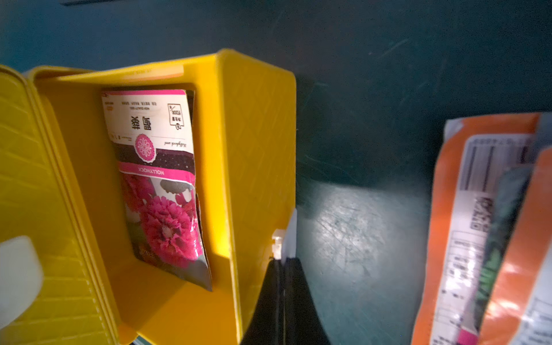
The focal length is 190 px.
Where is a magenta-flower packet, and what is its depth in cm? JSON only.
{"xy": [148, 116], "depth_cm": 13.5}
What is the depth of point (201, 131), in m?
0.138
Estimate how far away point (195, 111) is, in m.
0.134
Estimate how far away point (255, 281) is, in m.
0.088
